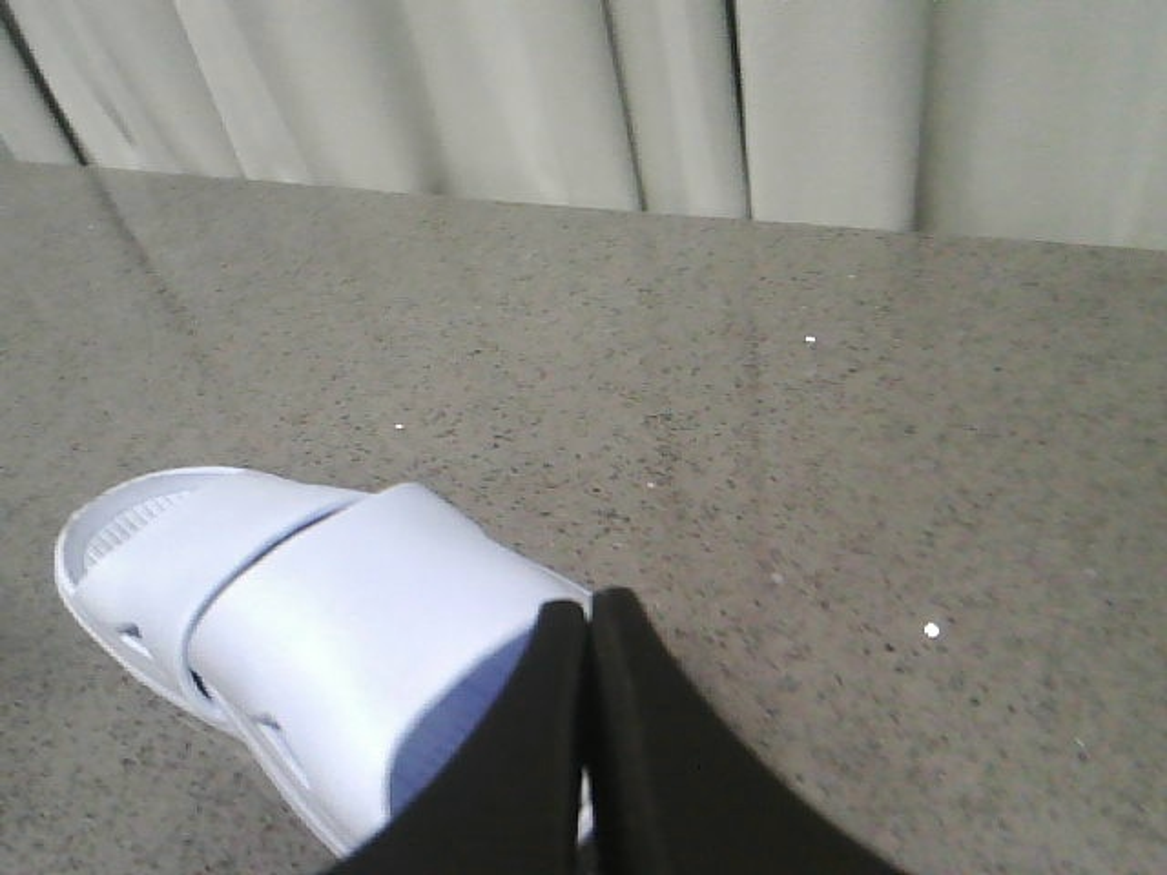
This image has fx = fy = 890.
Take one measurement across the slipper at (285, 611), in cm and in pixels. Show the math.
Physical span: about 10.4 cm
Edge pixels: (196, 713), (397, 484)
Span in pixels = sqrt((397 - 196)^2 + (713 - 484)^2) = 305 px
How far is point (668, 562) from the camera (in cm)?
35.6
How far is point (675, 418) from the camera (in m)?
0.423
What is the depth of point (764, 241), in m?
0.527
